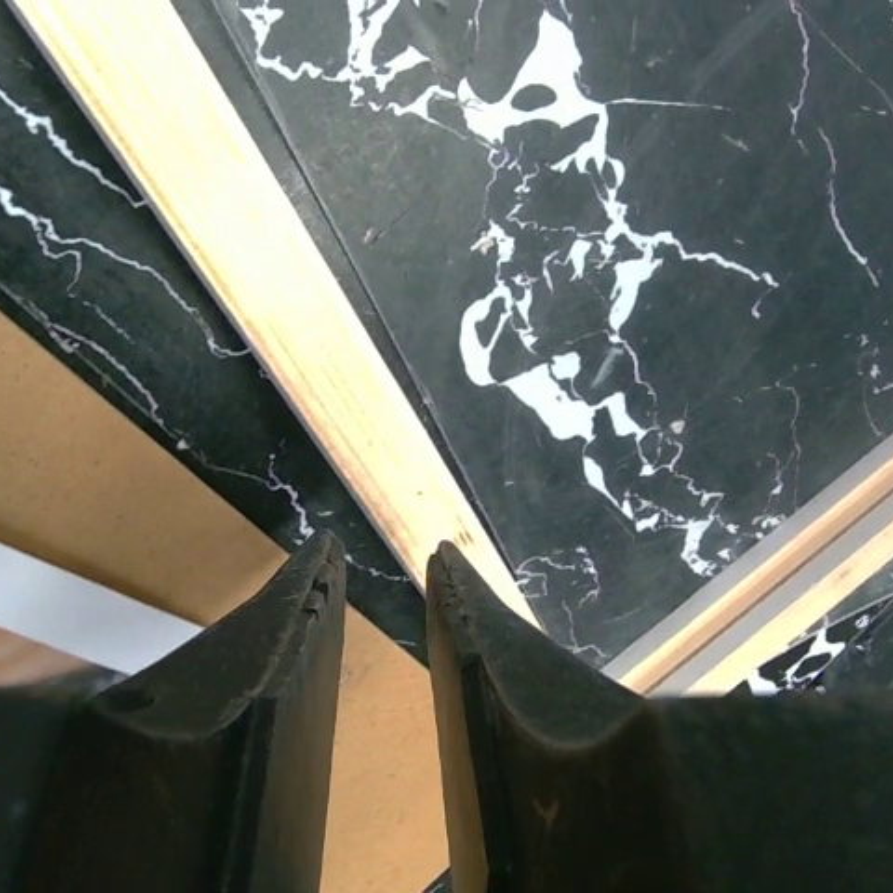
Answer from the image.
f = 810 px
Relative to my gripper, is the thin brown board seen at column 121, row 51 on the left or the right?
left

How far forward must the end effector still travel before its fingertips come level with the thin brown board seen at column 121, row 51? Measure in centimetres.
4.4 centimeters

